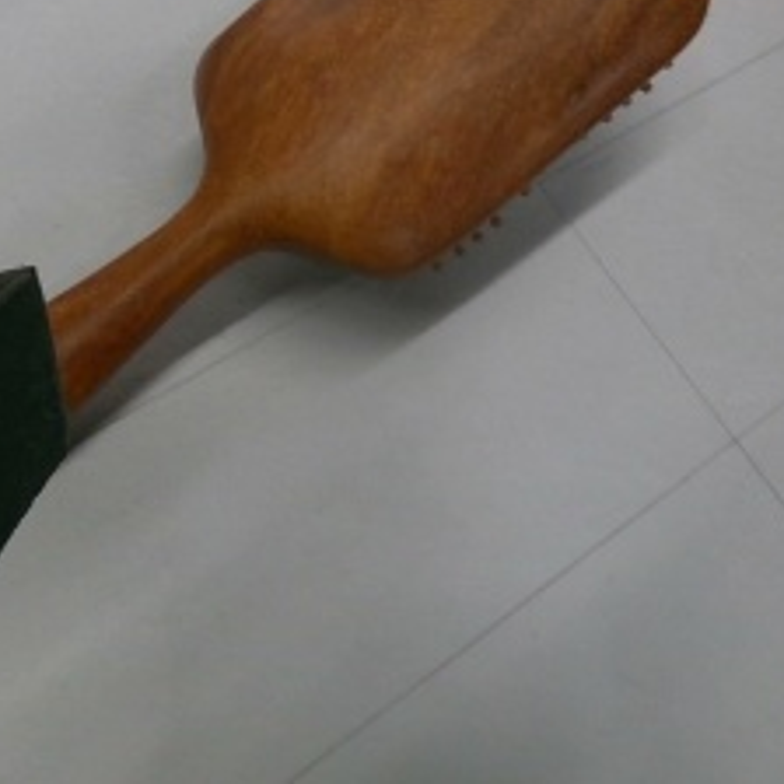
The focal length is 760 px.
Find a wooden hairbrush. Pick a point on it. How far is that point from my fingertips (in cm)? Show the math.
Where the fingertips would meet: at (425, 331), depth ≈ 10.8 cm
Wooden hairbrush: at (425, 61), depth ≈ 17.9 cm
Ahead = object depth - fingertip depth = 17.9 - 10.8 = 7.1 cm
Right of the fingertips ≈ 0.3 cm
Down from the fingertips ≈ -6.7 cm
Straight-line distance = √(ahead² + right² + down²) = √(7.1² + 0.3² + (-6.7)²) = 9.8 cm
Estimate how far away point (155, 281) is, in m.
0.176
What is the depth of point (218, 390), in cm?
19.5
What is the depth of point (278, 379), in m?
0.197
